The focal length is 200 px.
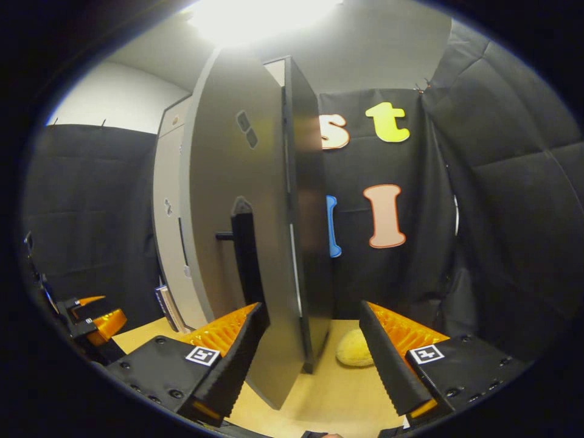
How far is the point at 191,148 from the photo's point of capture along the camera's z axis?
0.141m

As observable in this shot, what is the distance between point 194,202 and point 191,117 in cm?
9.3

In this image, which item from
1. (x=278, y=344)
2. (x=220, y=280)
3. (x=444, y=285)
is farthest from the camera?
(x=444, y=285)

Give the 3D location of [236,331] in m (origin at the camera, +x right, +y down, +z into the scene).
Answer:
(-0.037, 0.079, 0.100)

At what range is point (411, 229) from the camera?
74.0 centimetres

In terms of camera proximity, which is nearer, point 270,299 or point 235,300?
point 235,300

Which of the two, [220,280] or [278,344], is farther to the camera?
[278,344]

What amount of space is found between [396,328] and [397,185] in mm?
815

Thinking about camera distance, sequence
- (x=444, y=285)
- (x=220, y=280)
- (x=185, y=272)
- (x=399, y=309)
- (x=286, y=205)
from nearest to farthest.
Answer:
(x=220, y=280), (x=286, y=205), (x=185, y=272), (x=444, y=285), (x=399, y=309)

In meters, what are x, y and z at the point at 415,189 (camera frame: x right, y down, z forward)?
(0.538, -0.152, 0.724)

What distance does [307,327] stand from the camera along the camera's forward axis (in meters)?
0.381

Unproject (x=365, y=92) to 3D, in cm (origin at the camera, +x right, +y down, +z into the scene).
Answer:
(37.4, -78.3, 78.7)

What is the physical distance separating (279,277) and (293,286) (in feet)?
0.259

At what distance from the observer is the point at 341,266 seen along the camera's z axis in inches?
33.44

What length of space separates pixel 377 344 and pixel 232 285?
0.493 ft

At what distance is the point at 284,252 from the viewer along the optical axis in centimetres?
33.8

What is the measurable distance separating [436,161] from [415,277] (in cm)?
61.3

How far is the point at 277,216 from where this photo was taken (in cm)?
31.7

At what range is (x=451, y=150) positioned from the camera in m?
0.524

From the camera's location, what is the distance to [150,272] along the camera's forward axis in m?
1.124

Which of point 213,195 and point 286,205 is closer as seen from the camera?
point 213,195

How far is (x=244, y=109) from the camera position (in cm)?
22.2

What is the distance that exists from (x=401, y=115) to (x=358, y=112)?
21.8 cm
